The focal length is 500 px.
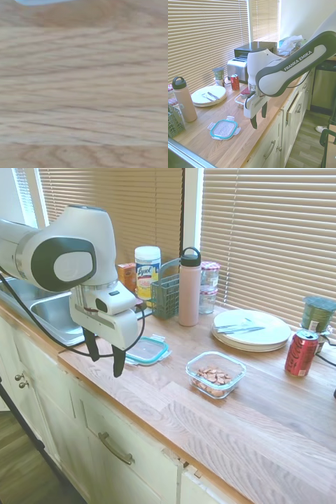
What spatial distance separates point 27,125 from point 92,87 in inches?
1.29

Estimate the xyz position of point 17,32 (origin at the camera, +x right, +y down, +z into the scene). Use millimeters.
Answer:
(-29, -22, 218)

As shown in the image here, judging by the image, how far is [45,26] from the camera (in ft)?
0.713

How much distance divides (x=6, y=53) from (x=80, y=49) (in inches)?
1.27

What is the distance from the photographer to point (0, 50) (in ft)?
0.716

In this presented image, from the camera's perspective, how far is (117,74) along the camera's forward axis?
0.709 ft

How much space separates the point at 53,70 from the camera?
8.56 inches

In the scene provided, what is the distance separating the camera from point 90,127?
21.7cm

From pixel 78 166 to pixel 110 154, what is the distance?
0.047 feet

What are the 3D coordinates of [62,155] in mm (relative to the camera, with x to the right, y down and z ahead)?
(-9, 31, 217)

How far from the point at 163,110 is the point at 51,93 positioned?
4.9 centimetres

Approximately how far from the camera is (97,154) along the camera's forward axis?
8.52 inches

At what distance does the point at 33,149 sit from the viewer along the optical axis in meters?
0.218

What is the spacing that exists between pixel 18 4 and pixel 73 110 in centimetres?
5.2

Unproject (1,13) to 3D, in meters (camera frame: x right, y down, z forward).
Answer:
(-0.036, -0.031, 0.218)

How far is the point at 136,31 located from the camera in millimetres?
215

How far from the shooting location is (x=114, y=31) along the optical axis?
216 millimetres

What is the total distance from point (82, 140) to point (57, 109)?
0.017m
